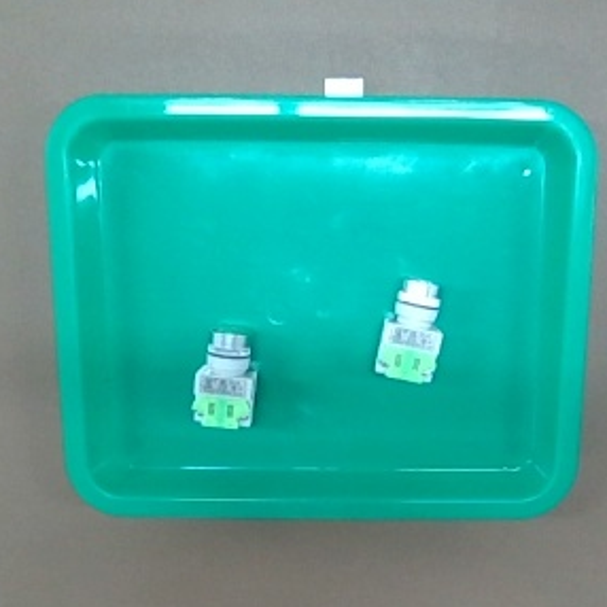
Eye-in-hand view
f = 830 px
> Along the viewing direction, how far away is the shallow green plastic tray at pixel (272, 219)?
0.528 meters.
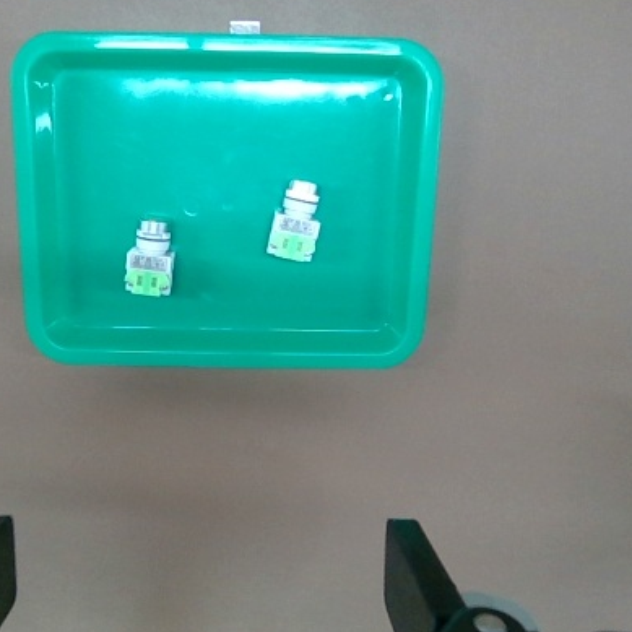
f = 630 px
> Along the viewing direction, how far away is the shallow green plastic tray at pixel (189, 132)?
0.517 meters.
